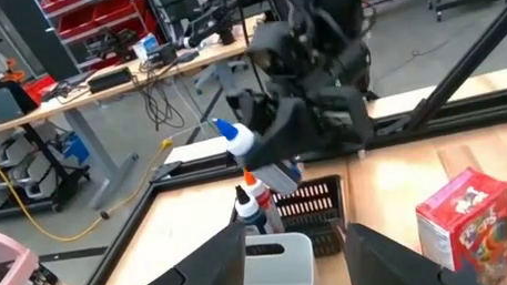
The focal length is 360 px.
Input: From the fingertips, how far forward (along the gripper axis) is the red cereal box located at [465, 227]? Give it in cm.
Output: Depth-wise, along the approach, the red cereal box located at [465, 227] lies in front of the fingers by 17.0 cm.
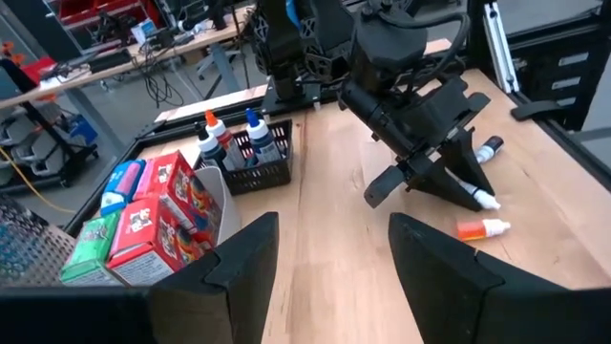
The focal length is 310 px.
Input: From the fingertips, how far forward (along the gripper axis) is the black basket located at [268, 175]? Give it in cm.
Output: Depth-wise, along the approach, the black basket located at [268, 175] lies in front of the fingers by 32.4 cm.
